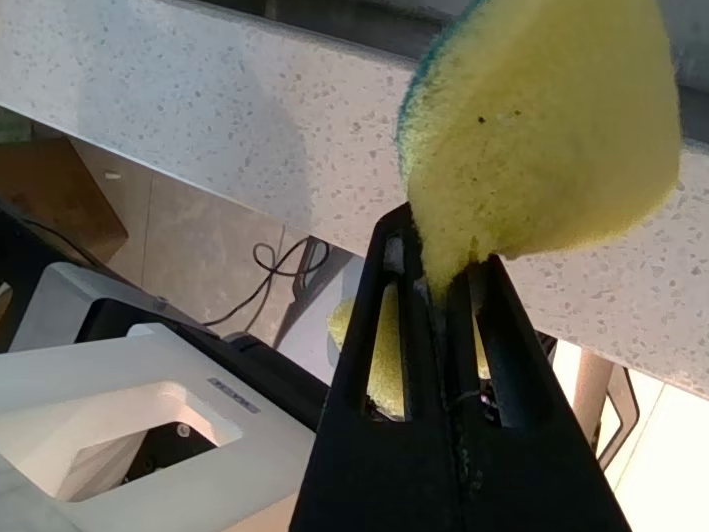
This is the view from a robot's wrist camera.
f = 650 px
[request] Measured from the camera, is the spot at pixel (171, 337) farther than the spot at pixel (29, 408)? Answer yes or no.
[reply] Yes.
[request] Which object lies further away from the lens, the spot at pixel (387, 86) or the spot at pixel (214, 237)?
[reply] The spot at pixel (214, 237).
[request] If I'm looking through this camera, how far away is the spot at pixel (93, 116)? I need it in cm. Round it.
[reply] ~41 centimeters.
